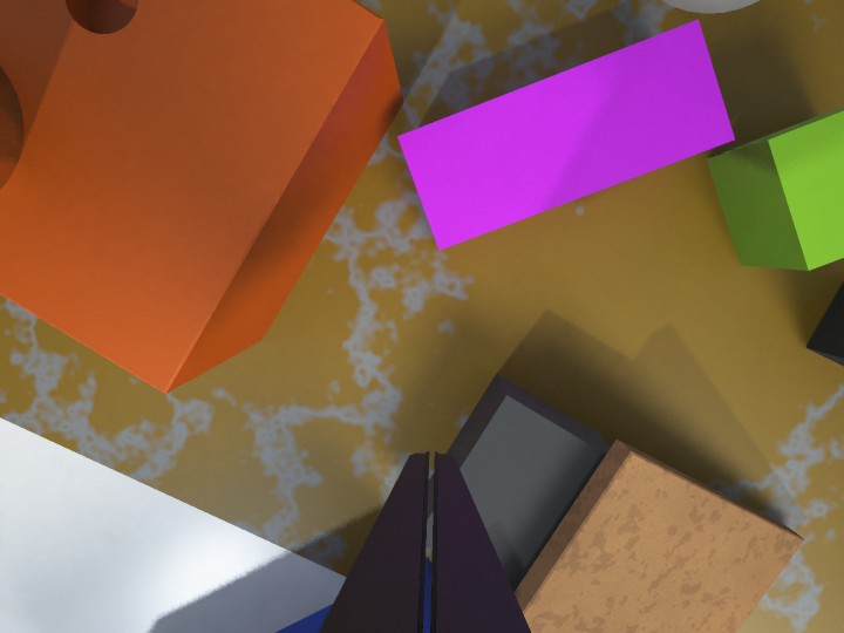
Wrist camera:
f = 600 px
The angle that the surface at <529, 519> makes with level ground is 0°.
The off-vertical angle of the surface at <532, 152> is 90°.
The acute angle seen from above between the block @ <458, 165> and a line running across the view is 20°.
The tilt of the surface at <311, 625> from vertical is 0°.
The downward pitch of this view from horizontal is 83°.
